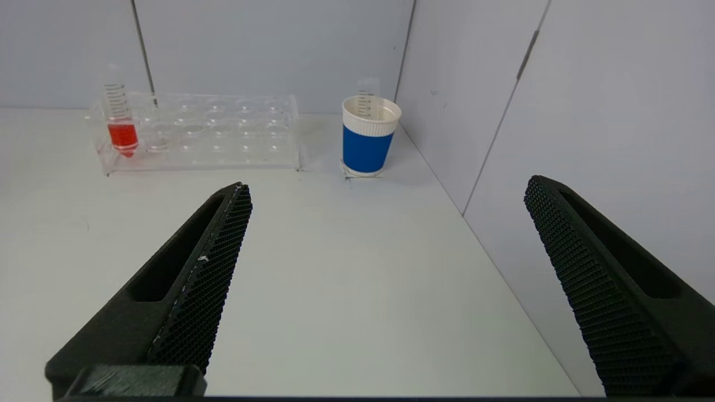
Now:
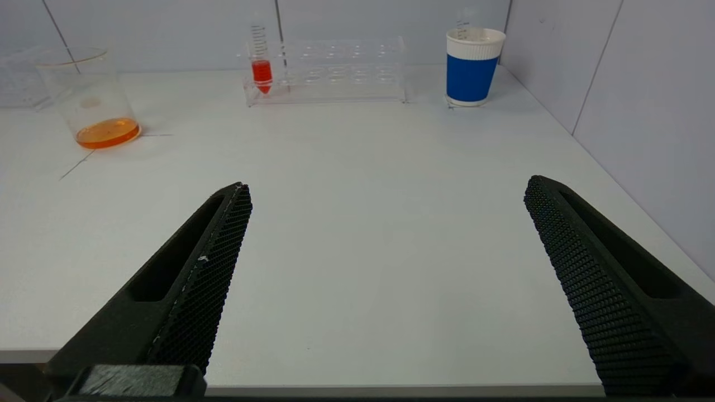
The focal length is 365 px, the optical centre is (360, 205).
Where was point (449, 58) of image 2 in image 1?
[346, 129]
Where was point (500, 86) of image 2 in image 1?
[395, 150]
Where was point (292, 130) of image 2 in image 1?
[166, 217]
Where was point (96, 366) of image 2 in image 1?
on the gripper
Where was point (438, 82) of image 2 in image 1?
[333, 141]
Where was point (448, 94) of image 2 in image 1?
[344, 161]
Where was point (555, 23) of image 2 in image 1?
[446, 101]
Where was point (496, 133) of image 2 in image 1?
[394, 214]
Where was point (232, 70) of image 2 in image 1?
[83, 112]
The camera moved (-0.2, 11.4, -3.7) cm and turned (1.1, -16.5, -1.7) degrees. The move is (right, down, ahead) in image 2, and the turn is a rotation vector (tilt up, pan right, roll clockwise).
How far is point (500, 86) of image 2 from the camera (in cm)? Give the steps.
Match in image 1: (395, 150)
Lens distortion: small
With the camera's turn undone = (395, 150) rotated by (-1.1, 16.5, 1.7) degrees = (509, 156)
Shift in y = 156 - 86 = 70 px
Pixels from centre = 156 - 205 = -49 px
Depth = (focal length × move down - pixels from centre × move ahead) / shift = (365 × 11.4 - (-49) × (-3.7)) / 70 = (4161 - 181.3) / 70 = 3979.7 / 70 = 56.9 cm
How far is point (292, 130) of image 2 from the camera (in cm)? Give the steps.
Match in image 1: (166, 217)
Lens distortion: small
With the camera's turn undone = (166, 217) rotated by (-1.1, 16.5, 1.7) degrees = (285, 219)
Shift in y = 219 - 130 = 89 px
Pixels from centre = 219 - 205 = 14 px
Depth = (focal length × move down - pixels from centre × move ahead) / shift = (365 × 11.4 - 14 × (-3.7)) / 89 = (4161 - (-51.8)) / 89 = 4212.8 / 89 = 47.3 cm
